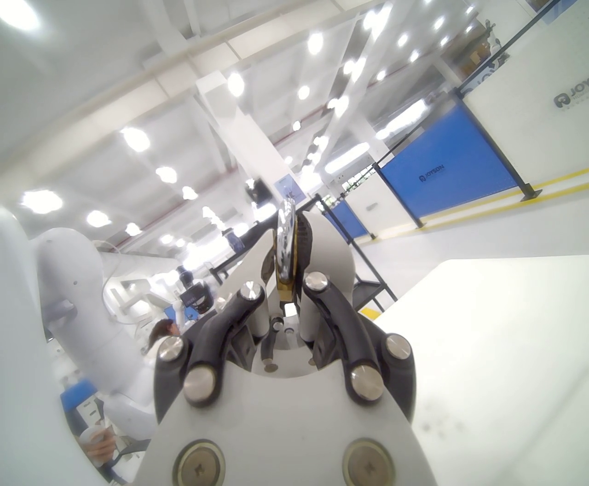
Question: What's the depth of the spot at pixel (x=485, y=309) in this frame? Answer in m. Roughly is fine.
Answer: 0.4m

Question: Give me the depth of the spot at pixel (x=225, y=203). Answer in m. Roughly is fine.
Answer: 5.7m

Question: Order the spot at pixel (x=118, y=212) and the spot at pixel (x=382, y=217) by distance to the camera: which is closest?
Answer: The spot at pixel (x=382, y=217)

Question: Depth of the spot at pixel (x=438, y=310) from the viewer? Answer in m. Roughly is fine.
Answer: 0.5m

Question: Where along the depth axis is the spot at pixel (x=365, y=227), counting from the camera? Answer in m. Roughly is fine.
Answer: 4.5m

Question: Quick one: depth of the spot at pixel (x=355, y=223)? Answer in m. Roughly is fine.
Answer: 4.7m

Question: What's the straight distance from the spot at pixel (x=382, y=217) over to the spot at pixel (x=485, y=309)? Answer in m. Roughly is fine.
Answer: 3.8m

